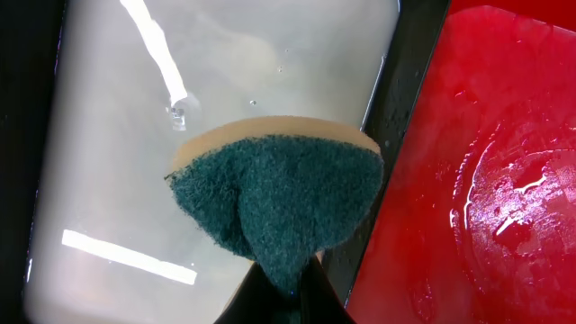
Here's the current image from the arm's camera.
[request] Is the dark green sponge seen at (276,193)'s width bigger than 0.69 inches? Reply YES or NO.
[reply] YES
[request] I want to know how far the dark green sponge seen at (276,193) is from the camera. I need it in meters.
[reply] About 0.074 meters
